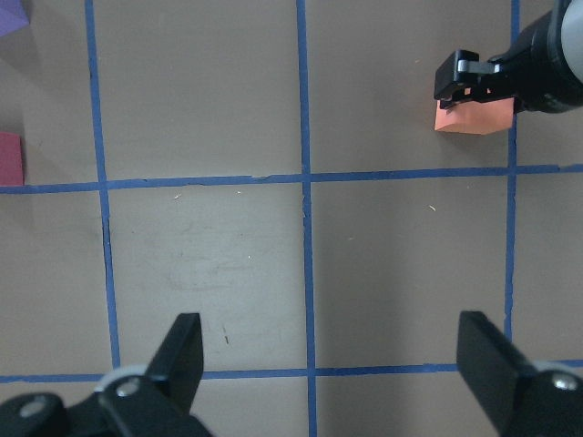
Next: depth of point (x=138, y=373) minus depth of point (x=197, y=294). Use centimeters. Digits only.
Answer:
-40.9
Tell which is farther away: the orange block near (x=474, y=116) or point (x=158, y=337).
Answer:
point (x=158, y=337)
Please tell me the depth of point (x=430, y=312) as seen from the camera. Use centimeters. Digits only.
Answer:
51.5
